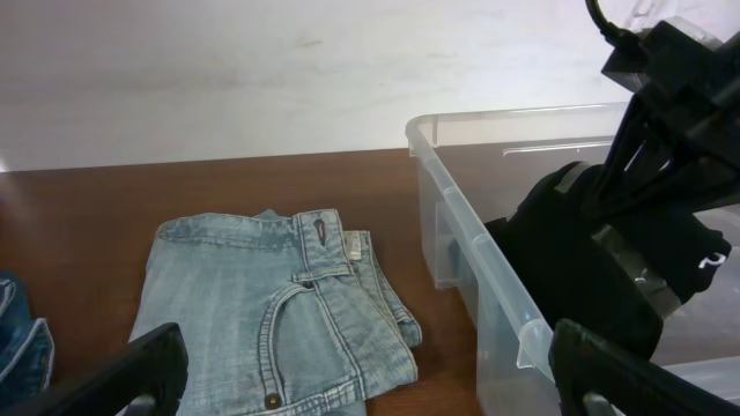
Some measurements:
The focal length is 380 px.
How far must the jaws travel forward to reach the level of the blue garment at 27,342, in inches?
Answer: Approx. 4.6 inches
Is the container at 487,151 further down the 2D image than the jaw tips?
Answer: No
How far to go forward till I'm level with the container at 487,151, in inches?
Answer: Approx. 11.1 inches
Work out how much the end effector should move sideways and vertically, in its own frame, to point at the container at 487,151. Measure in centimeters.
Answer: 11.3 centimeters right and 3.8 centimeters down
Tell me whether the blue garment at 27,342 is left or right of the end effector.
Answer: Left
